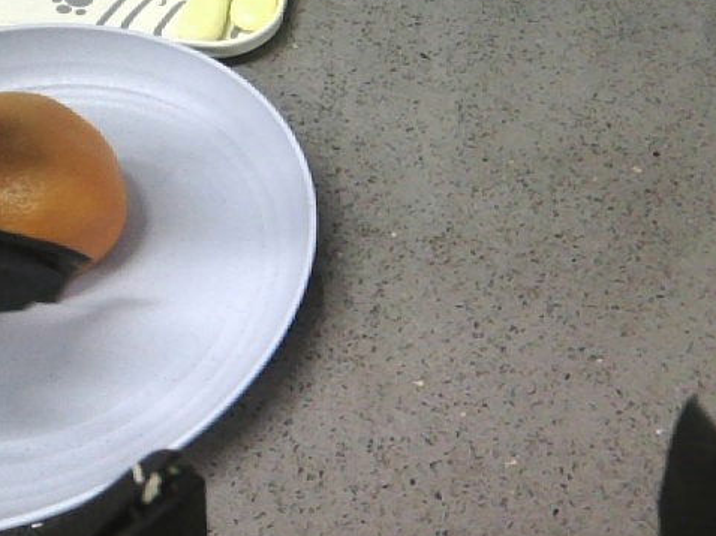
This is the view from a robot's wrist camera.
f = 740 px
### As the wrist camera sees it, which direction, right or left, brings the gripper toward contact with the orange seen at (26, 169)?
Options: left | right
left

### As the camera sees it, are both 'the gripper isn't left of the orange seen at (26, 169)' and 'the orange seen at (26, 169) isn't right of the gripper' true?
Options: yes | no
yes

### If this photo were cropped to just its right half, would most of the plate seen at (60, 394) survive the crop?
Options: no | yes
no

